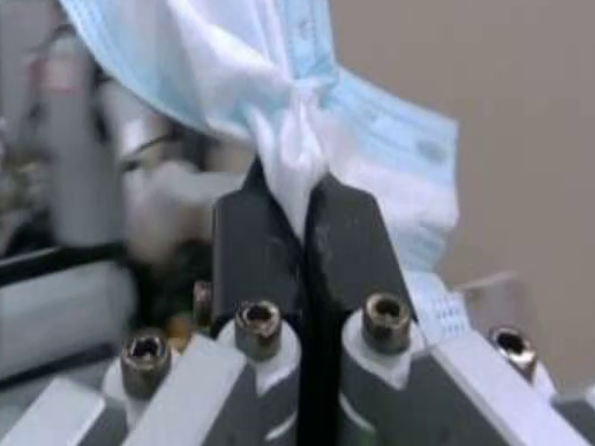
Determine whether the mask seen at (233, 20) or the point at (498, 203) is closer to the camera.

mask seen at (233, 20)

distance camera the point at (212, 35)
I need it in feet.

0.4

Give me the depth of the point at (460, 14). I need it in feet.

4.2

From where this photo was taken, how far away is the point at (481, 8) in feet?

4.1

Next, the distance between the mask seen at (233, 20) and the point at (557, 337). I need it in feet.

4.0

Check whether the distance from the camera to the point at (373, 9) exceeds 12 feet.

No

